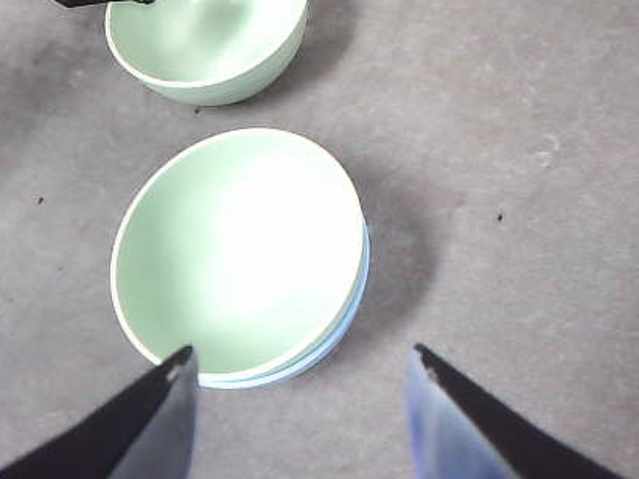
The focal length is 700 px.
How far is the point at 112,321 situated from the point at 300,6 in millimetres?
227

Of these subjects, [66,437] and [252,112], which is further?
[252,112]

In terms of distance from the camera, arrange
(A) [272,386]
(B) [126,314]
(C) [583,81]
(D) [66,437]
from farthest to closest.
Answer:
(C) [583,81]
(A) [272,386]
(B) [126,314]
(D) [66,437]

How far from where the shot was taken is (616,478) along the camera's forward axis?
8.8cm

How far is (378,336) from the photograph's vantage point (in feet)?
1.285

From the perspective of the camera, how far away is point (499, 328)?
0.381 metres

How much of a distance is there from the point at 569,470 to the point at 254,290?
12.54 inches

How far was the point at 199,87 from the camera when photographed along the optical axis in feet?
1.406

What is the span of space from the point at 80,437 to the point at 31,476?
1.0 cm

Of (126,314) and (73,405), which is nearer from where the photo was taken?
(126,314)

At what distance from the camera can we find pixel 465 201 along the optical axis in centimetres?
41.5

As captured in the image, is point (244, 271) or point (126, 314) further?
point (244, 271)

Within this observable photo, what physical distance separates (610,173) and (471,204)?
78mm

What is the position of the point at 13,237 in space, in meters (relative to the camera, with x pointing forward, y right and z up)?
(0.469, -0.206, 0.002)

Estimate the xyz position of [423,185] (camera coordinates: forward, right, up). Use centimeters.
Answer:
(42.5, 6.3, 3.3)

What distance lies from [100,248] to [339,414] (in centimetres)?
19.1

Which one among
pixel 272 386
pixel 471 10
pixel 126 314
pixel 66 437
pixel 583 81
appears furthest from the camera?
pixel 471 10

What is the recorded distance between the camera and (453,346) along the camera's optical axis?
38.2cm

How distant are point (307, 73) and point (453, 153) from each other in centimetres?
11.9

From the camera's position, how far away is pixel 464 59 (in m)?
0.456

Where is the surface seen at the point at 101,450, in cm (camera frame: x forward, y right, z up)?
(9.0, -2.8, -2.7)

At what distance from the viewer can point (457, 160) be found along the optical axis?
42.7 cm

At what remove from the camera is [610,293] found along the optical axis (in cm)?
37.7
